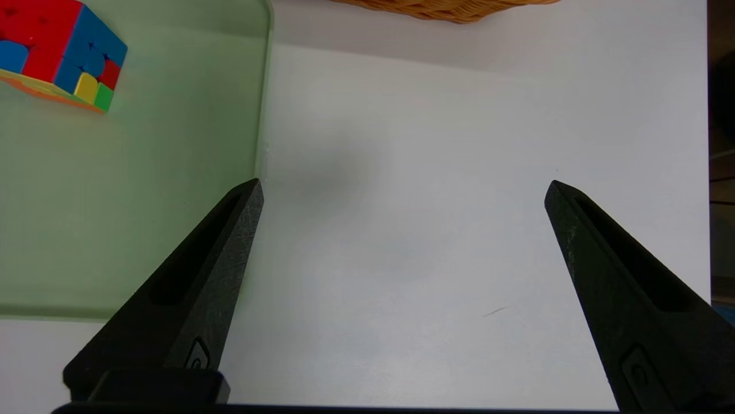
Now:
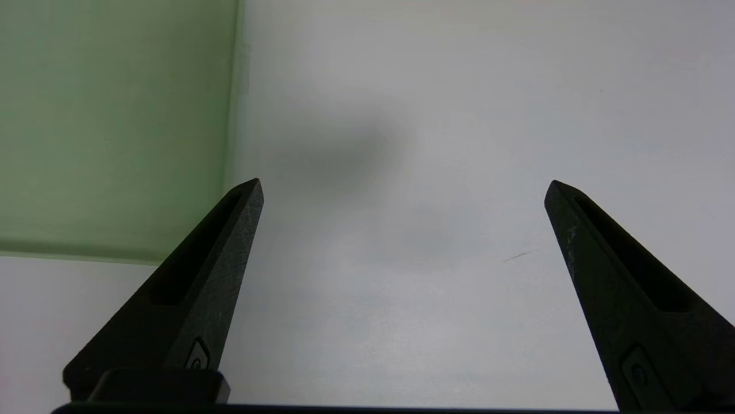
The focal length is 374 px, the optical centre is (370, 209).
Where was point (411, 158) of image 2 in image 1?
[401, 230]
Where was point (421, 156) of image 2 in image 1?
[409, 227]
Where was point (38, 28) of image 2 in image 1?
[103, 135]
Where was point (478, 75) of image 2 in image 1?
[454, 159]
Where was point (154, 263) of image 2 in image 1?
hidden
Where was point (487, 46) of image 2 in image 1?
[461, 136]
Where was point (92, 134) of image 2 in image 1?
[139, 216]
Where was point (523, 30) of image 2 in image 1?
[489, 122]
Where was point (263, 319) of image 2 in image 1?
[276, 372]
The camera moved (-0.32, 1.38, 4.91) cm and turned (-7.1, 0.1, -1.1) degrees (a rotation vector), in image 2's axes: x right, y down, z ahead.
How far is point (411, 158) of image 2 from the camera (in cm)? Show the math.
Same point in image 1: (401, 230)
Lens distortion: small
Without the rotation = (401, 230) rotated by (7.1, -0.1, 1.1) degrees = (400, 184)
Parallax in y = 184 − 158 = 26 px
Pixels from centre = 184 − 209 = -25 px
Depth = (focal length × move down − pixels from centre × move ahead) / parallax = (374 × 1.38 − (-25) × 4.91) / 26 = (516.12 − (-122.75)) / 26 = 638.87 / 26 = 24.6 cm
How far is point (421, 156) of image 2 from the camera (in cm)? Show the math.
Same point in image 1: (409, 227)
Lens distortion: small
Without the rotation = (409, 227) rotated by (7.1, -0.1, 1.1) degrees = (408, 181)
Parallax in y = 181 − 156 = 25 px
Pixels from centre = 181 − 209 = -28 px
Depth = (focal length × move down − pixels from centre × move ahead) / parallax = (374 × 1.38 − (-28) × 4.91) / 25 = (516.12 − (-137.48)) / 25 = 653.6 / 25 = 26.1 cm
